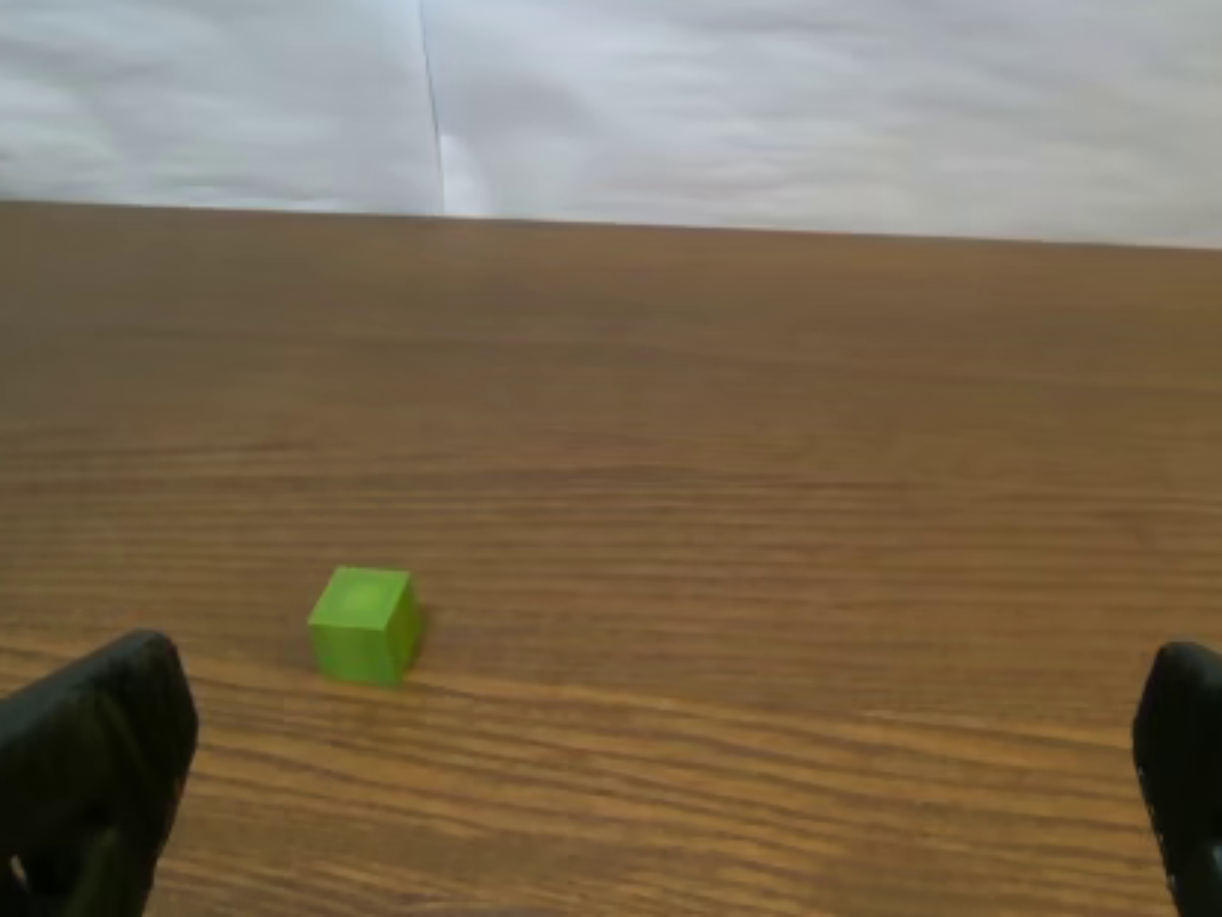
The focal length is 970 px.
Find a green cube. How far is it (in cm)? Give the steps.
Pixel: (362, 622)
Edge pixels: (359, 683), (368, 568)
Apparent size = sqrt((368 - 359)^2 + (683 - 568)^2) = 115 px
Physical size ≈ 3.7 cm
Depth = focal length * physical size / apparent size = 970 * 3.7 / 115 = 31.2 cm
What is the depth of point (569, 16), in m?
0.584
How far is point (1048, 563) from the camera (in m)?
0.366
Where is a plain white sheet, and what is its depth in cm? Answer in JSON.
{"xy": [60, 25], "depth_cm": 62.8}
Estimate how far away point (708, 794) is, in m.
0.283
